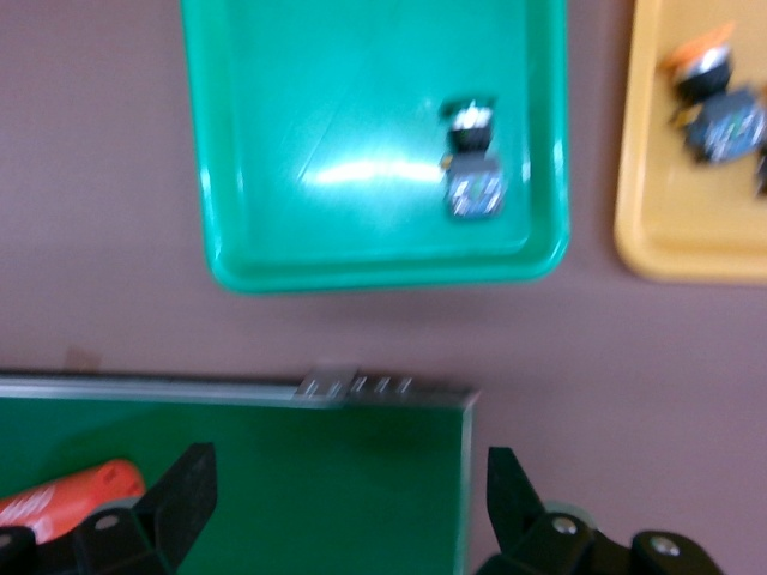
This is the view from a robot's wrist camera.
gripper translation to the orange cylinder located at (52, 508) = 8 inches left, 3 inches down and 4 inches forward
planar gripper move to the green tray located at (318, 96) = 1 inch left and 7 inches up
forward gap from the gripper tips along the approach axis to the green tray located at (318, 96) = 8 inches
